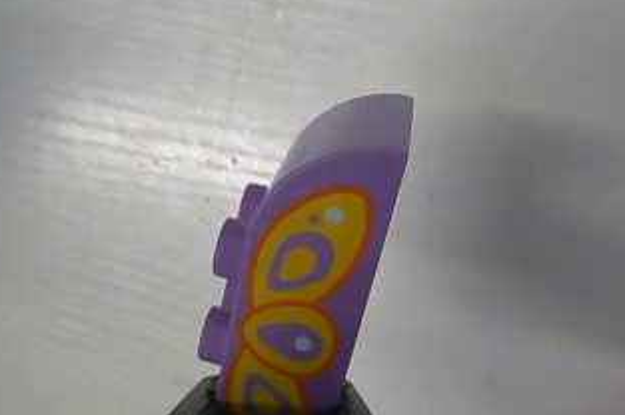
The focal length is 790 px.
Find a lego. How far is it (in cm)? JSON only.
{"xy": [296, 256], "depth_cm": 11.4}
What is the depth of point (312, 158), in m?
0.109
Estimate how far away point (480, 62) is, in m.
0.179
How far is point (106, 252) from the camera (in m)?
0.226
